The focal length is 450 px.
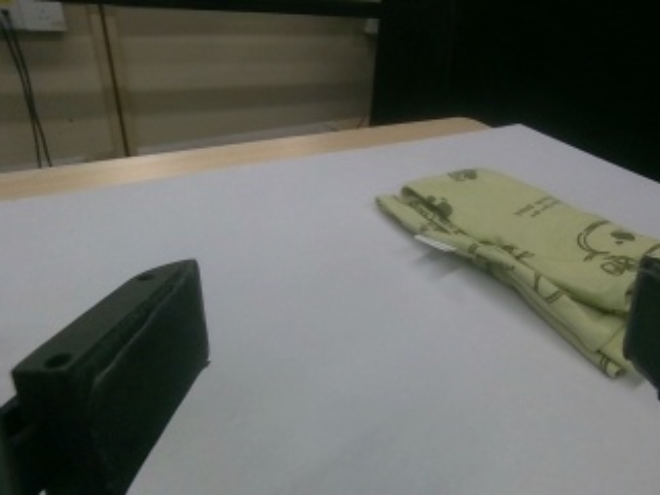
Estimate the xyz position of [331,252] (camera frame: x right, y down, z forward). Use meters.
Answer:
(0.001, 0.004, 0.323)

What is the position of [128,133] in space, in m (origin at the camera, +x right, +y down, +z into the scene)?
(-0.597, -0.343, 1.391)

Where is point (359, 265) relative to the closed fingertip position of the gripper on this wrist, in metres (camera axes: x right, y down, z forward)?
(0.002, 0.005, 0.201)

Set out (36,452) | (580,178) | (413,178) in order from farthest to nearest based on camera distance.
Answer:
1. (580,178)
2. (413,178)
3. (36,452)

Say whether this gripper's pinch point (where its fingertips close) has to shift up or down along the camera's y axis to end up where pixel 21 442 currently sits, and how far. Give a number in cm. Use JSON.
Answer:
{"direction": "down", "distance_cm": 1.7}

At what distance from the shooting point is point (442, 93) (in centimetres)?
117.5

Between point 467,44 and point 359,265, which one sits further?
point 467,44

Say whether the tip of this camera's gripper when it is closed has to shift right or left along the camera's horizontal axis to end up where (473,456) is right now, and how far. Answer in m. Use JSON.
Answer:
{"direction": "right", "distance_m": 0.046}

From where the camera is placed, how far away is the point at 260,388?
0.22m

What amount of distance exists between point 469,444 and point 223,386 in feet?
0.40

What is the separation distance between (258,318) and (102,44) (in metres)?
1.28

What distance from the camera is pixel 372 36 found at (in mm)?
1637

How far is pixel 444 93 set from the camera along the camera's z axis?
1170 mm

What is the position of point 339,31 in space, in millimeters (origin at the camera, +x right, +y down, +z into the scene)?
(35, -754, 1564)

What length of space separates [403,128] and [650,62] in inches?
19.22

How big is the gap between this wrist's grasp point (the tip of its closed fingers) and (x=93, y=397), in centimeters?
7.3

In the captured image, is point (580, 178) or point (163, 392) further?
point (580, 178)

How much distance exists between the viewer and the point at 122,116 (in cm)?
136.0

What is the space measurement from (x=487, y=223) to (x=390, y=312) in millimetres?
126

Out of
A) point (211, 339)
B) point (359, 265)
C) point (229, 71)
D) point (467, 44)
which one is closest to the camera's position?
point (211, 339)

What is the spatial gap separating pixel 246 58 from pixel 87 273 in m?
1.32

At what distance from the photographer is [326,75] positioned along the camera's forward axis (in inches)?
63.80

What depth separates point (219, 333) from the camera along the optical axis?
25.1cm

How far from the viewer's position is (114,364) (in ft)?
0.22

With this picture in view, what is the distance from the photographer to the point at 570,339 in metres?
0.26

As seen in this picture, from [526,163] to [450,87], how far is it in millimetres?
732

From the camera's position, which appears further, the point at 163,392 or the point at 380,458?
the point at 380,458
